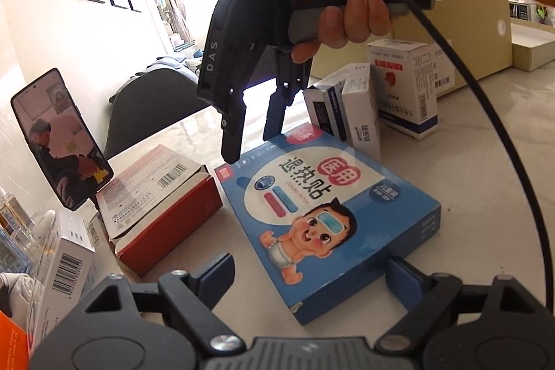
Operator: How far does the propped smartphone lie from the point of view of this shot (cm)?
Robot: 24.1
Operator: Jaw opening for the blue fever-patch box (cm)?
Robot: 10.2
